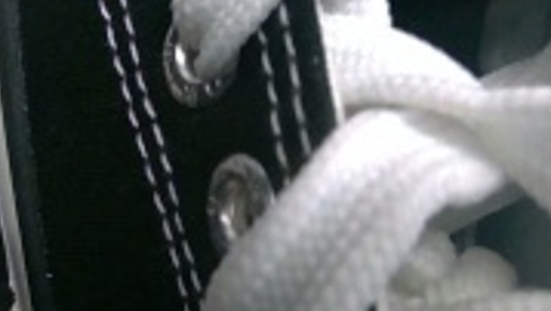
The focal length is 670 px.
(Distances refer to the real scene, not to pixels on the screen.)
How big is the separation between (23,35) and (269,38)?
0.119ft

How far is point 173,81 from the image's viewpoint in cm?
7.0

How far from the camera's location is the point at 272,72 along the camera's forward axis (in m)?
0.062

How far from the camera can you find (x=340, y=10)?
6.5 cm

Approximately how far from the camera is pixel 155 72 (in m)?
0.071

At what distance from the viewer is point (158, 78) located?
0.071 metres

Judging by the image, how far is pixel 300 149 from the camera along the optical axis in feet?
0.199

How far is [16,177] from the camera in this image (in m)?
0.081

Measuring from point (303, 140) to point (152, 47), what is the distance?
0.070ft

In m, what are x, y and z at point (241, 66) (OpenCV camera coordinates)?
(-0.003, -0.008, 0.064)

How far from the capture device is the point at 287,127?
0.201ft

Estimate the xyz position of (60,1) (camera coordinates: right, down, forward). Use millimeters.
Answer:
(-25, -18, 78)
